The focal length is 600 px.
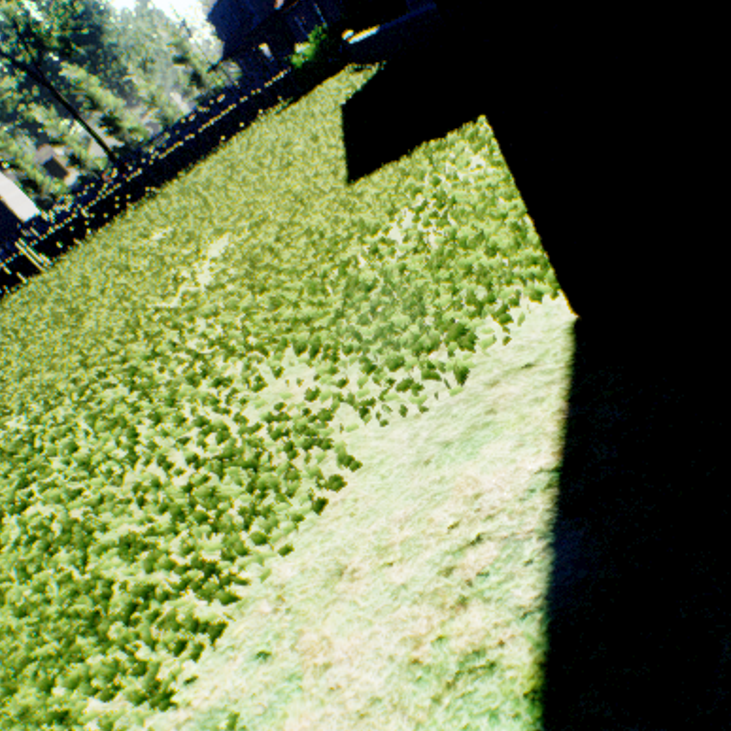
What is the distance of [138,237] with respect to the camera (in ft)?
58.3

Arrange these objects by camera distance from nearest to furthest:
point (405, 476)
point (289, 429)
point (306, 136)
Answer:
point (405, 476) < point (289, 429) < point (306, 136)

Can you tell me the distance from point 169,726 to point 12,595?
2.59 metres

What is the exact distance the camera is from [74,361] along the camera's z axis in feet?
32.0

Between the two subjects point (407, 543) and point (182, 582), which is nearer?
point (407, 543)

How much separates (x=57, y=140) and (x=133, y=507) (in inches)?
3204

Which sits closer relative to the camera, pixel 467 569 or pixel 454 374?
pixel 467 569

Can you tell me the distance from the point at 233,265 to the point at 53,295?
34.6ft

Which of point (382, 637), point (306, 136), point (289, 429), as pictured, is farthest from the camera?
point (306, 136)

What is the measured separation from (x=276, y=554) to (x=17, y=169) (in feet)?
276

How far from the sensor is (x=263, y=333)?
640cm

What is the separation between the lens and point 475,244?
510cm

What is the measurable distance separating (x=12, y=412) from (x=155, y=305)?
2586 millimetres

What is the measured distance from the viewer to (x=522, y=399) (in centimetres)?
333

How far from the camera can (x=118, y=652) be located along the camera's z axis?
3.56m

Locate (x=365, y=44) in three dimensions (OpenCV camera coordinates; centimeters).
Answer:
(18, -1001, 2043)

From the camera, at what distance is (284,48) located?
5489 centimetres

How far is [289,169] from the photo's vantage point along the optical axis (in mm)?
13287

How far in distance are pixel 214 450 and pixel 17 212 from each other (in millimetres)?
63671

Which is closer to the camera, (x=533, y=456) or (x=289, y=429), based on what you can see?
(x=533, y=456)

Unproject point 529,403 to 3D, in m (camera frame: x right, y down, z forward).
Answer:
(0.92, 0.22, 3.26)

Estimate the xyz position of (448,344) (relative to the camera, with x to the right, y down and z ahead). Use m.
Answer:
(0.59, -0.13, 4.15)

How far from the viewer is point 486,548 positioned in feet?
8.47
